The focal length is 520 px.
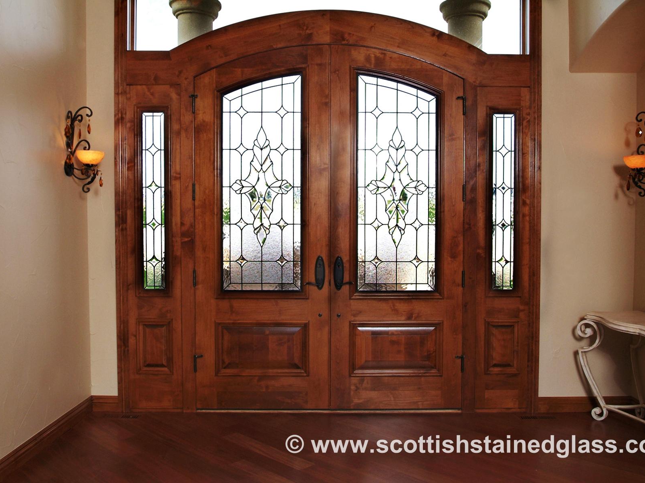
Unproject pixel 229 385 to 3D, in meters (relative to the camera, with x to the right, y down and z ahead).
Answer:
(-0.67, 1.04, 3.80)

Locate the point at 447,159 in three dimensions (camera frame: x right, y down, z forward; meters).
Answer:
(0.90, -0.59, 3.73)

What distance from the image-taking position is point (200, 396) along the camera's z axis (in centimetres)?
380

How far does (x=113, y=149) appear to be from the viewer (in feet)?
12.4

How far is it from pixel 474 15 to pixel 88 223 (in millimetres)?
3221

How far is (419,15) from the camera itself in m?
3.82

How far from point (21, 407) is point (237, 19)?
9.59 ft

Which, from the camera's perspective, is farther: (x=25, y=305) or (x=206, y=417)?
(x=206, y=417)

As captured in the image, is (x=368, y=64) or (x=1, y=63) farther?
(x=368, y=64)

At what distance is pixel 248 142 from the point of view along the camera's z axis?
3.76m

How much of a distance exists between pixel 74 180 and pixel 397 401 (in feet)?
9.02

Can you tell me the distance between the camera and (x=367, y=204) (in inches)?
148

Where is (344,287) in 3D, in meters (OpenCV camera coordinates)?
(0.16, 0.33, 3.76)

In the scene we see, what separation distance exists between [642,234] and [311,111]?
8.30ft

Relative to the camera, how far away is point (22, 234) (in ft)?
9.83

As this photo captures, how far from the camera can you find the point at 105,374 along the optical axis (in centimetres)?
383

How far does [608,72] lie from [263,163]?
258 centimetres

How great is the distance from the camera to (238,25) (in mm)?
3745

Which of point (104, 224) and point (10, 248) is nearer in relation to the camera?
point (10, 248)

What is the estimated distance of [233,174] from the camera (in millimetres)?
3769

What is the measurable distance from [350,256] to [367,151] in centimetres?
77
